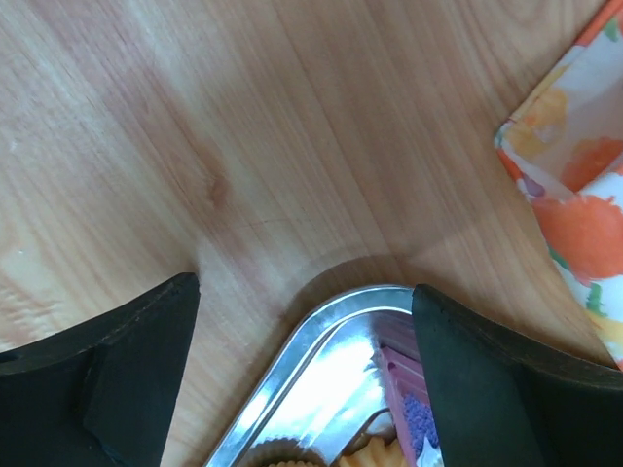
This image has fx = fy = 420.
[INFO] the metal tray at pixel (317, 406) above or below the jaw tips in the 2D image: below
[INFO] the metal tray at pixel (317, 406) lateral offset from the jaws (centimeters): 0.6 right
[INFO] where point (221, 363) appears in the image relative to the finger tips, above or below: below
